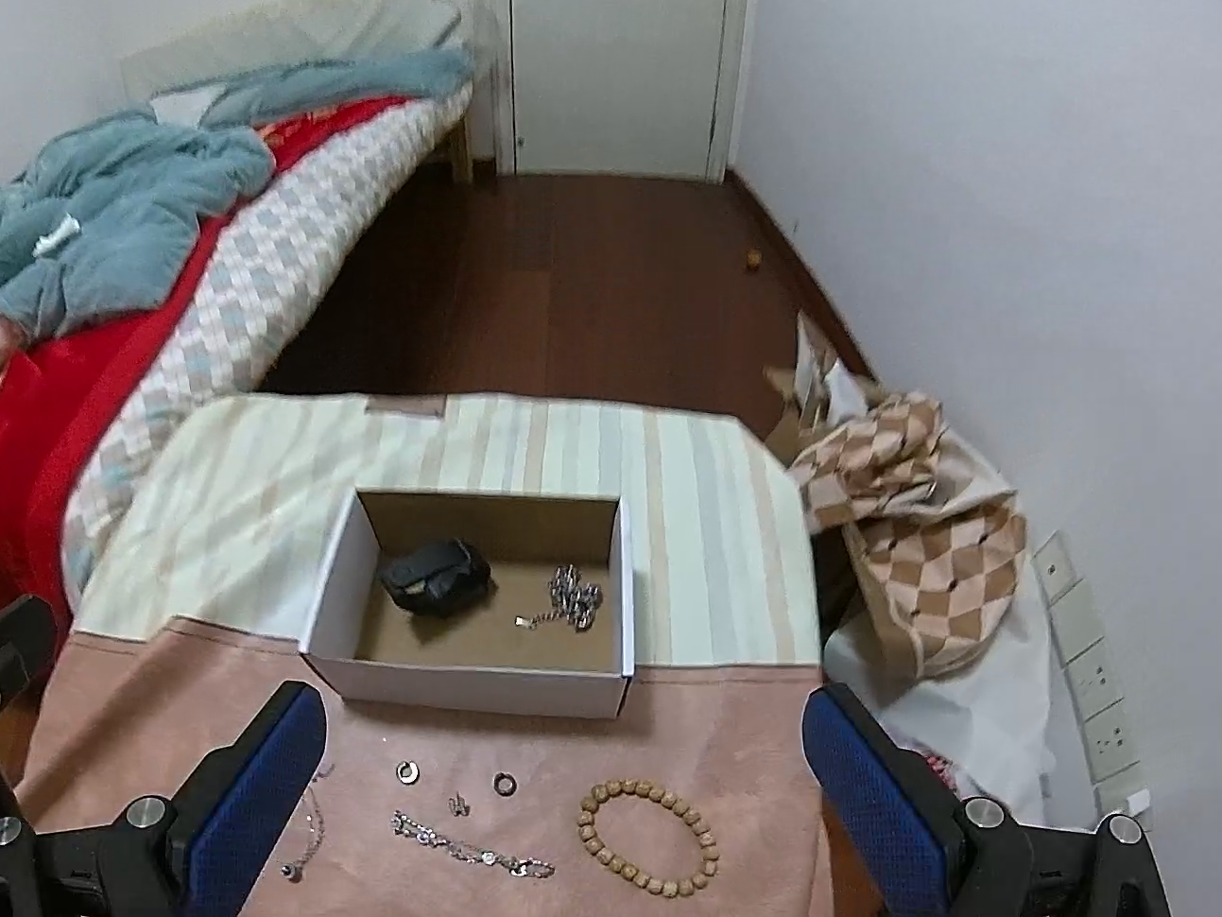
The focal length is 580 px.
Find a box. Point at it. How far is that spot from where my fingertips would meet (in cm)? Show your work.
Where the fingertips would meet: pixel (567, 681), depth ≈ 12.9 cm
Box: pixel (472, 683), depth ≈ 30.1 cm
Forward = object depth - fingertip depth = 30.1 - 12.9 = 17.2 cm
Right of the fingertips ≈ -5.0 cm
Down from the fingertips ≈ 5.1 cm
Straight-line distance = √(forward² + right² + down²) = √(17.2² + (-5.0)² + 5.1²) = 18.6 cm
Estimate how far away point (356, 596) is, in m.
0.364
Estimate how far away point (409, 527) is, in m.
0.385
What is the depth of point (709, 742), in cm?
33.0
